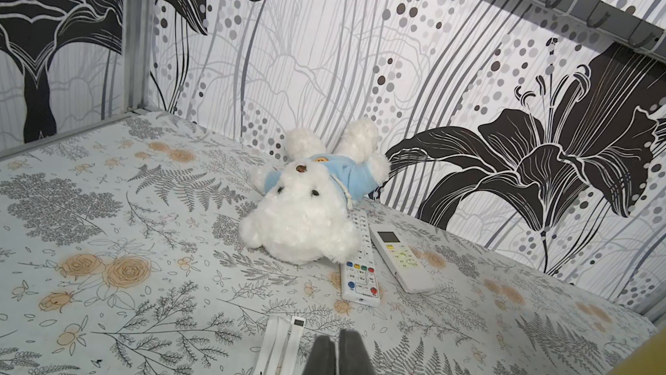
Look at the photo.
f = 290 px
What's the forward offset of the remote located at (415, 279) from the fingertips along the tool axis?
0.253 m.
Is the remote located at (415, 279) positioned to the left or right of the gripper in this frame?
Right.
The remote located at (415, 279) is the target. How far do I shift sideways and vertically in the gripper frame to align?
Right 0.119 m and down 0.222 m.
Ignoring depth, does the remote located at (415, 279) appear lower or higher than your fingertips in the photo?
Higher.
